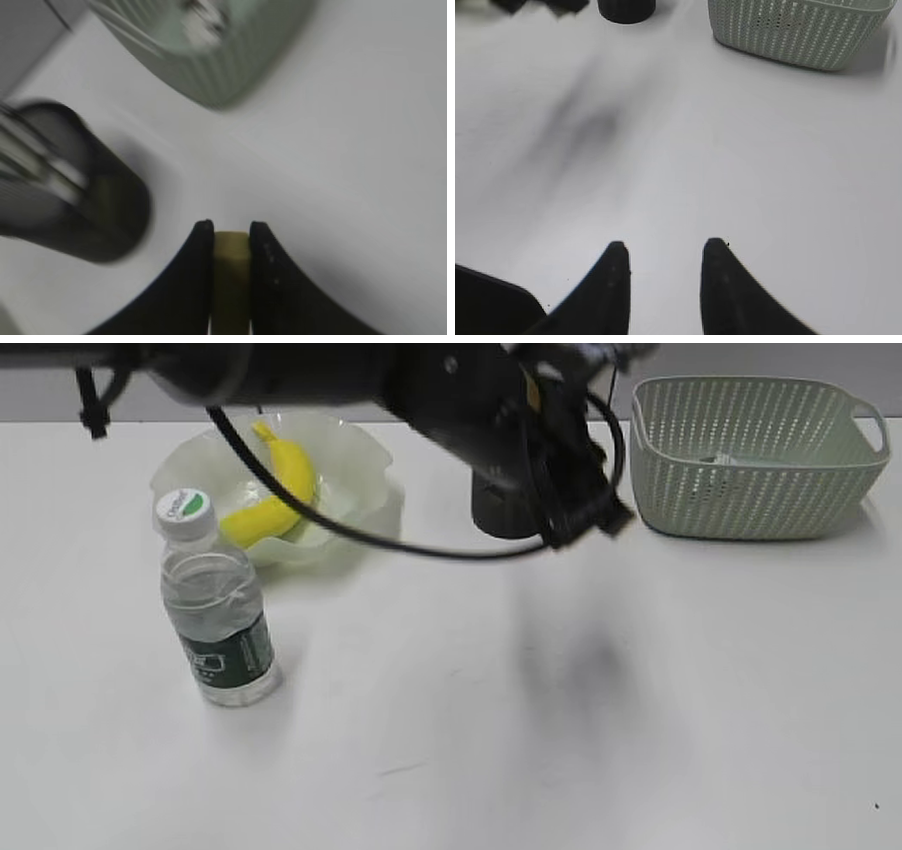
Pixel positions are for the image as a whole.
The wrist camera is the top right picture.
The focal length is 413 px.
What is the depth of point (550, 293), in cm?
32.7
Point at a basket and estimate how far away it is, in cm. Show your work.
Location: (796, 29)
Opposite edges: (713, 36), (871, 36)
Apparent size = 871 - 713 = 158 px
Real size ≈ 16.9 cm
Depth = focal length · real size / apparent size = 413 · 16.9 / 158 = 44.2 cm
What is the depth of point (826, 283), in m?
0.335
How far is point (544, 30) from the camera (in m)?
0.504
